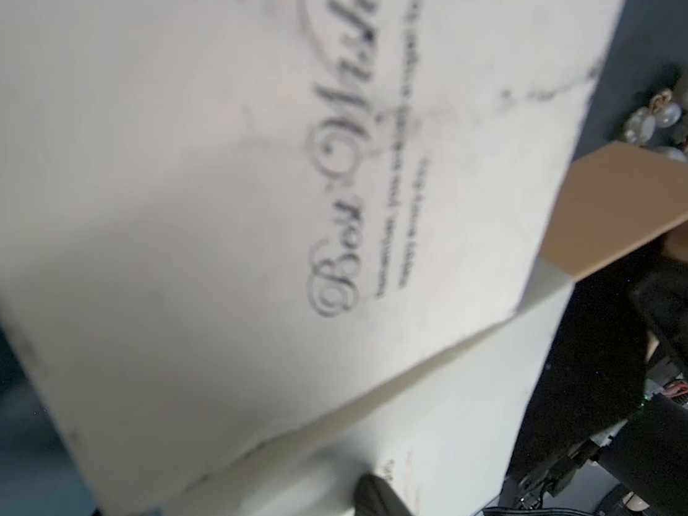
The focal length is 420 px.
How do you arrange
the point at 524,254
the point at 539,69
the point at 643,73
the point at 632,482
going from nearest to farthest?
the point at 539,69 → the point at 524,254 → the point at 643,73 → the point at 632,482

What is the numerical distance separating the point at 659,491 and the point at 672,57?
26.5cm

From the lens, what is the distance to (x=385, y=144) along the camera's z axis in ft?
0.18

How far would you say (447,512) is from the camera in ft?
0.43

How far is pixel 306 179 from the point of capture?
5.0cm

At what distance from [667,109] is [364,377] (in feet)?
0.55

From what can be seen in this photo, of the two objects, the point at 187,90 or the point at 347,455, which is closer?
the point at 187,90

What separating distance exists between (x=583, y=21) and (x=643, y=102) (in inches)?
5.27

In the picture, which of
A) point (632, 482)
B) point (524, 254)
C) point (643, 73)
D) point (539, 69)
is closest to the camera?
point (539, 69)

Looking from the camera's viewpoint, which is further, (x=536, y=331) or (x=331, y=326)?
(x=536, y=331)

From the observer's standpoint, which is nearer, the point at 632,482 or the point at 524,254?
the point at 524,254

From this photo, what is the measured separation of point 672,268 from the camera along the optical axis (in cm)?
16.6

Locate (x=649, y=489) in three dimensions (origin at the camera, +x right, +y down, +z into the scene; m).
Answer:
(0.193, 0.142, 0.316)

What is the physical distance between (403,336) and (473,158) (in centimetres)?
2.9

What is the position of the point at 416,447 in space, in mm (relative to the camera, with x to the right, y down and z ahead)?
(15, 39, 97)

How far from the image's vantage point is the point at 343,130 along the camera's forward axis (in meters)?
0.05

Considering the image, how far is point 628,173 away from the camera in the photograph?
0.548ft

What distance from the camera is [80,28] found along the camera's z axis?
34 mm

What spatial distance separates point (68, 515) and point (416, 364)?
103 mm

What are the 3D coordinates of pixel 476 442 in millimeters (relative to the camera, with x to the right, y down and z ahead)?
(32, 45, 115)

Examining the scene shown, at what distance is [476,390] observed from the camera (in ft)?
0.33

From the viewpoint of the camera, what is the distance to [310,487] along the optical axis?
3.11 inches

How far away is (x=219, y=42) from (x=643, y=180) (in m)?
0.17
